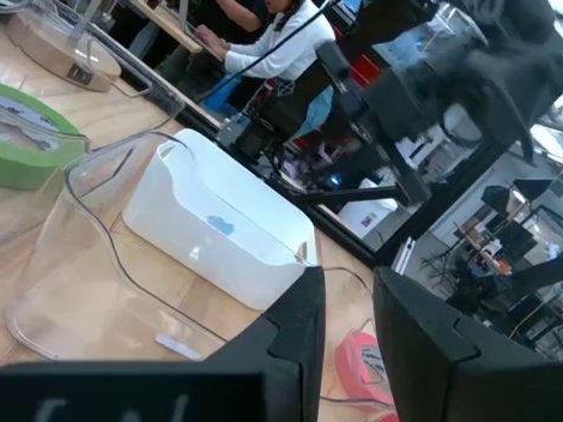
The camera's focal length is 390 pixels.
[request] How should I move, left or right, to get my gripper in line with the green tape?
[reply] Left
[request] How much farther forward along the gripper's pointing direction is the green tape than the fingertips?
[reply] About 0.206 m
